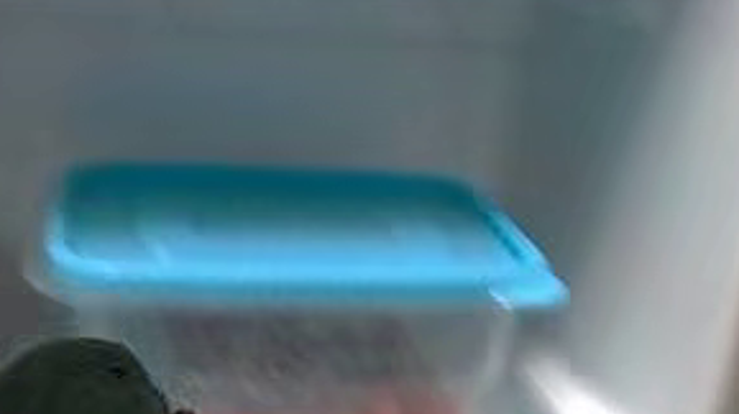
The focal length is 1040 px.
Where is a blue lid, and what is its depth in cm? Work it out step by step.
Position in the image: (136, 231)
Opposite edges: (47, 229), (533, 244)
Size in the image = √((533 - 47)² + (244 - 229)²) = 486 px
Actual size ≈ 18.8 cm
Distance from the camera = focal length × actual size / size in the image = 1040 × 18.8 / 486 = 40.2 cm
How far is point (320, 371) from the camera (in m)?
0.389
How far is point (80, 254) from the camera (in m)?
0.370
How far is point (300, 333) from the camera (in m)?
0.378
